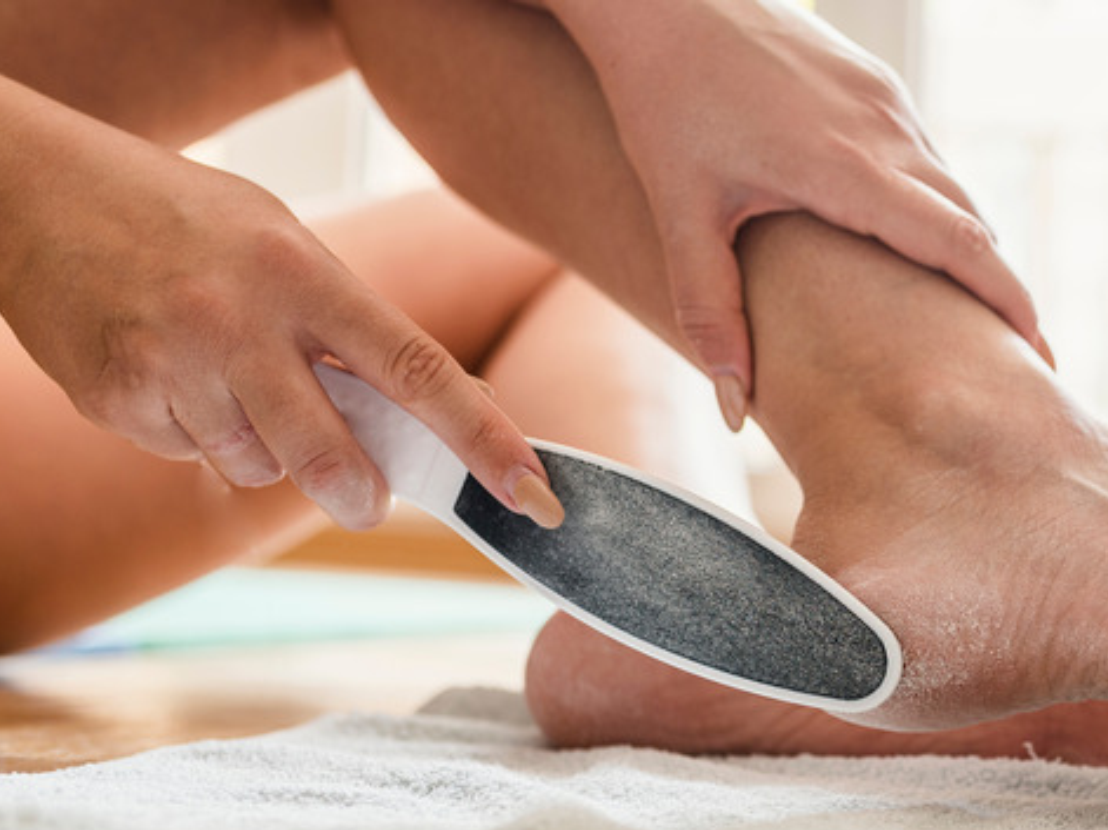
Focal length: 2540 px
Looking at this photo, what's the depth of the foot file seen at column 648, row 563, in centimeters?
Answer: It's about 64 centimeters away.
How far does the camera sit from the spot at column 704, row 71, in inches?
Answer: 29 inches.
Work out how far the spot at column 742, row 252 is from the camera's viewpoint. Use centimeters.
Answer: It's about 73 centimeters away.
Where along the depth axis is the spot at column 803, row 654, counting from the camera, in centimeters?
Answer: Roughly 64 centimeters from the viewpoint.
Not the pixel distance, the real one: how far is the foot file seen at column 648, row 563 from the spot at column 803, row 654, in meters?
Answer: My estimate is 0.05 meters.
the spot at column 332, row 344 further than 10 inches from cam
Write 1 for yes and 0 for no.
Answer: 1
